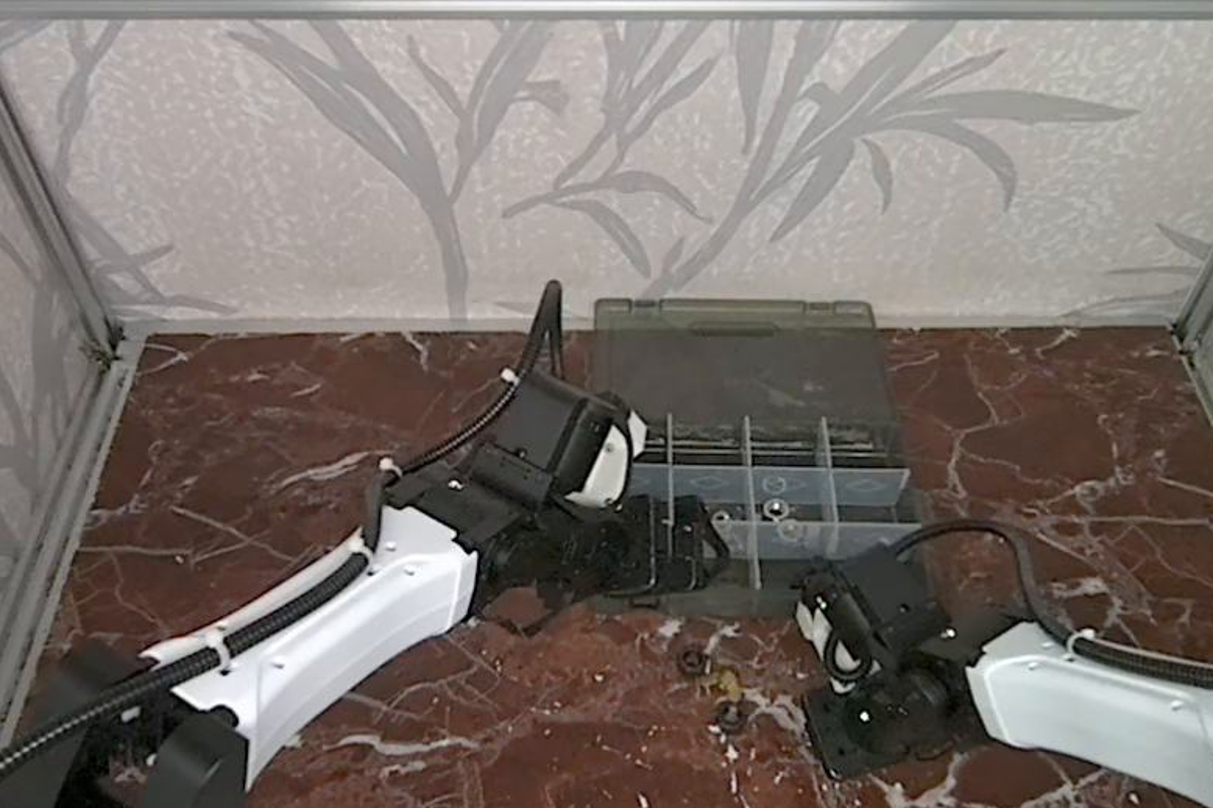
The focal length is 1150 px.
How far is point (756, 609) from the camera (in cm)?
100.8
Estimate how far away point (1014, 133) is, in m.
1.11
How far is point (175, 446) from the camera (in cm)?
114.4
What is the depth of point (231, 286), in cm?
123.9
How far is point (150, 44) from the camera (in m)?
1.02
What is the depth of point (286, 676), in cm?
51.0
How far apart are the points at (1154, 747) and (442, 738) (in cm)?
56.6
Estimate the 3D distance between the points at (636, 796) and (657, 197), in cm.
58.6
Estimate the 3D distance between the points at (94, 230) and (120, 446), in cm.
22.7
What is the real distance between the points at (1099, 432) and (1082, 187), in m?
0.25
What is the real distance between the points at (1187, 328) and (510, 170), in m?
0.76
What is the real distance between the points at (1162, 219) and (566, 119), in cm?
62.8
